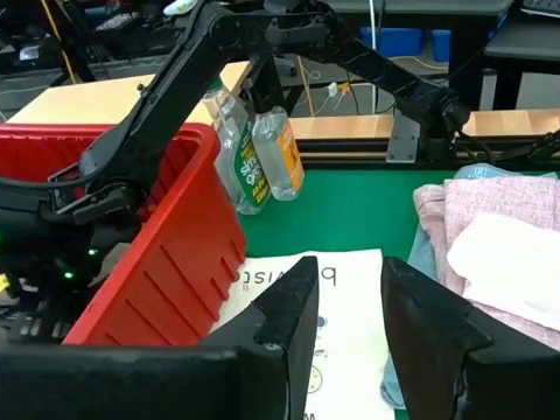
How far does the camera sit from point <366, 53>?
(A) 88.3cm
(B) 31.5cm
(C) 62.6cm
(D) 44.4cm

(D)

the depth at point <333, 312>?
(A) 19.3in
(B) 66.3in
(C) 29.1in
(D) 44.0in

(A)

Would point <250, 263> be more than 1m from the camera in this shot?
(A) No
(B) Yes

(A)

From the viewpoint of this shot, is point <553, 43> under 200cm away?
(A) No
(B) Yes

(B)

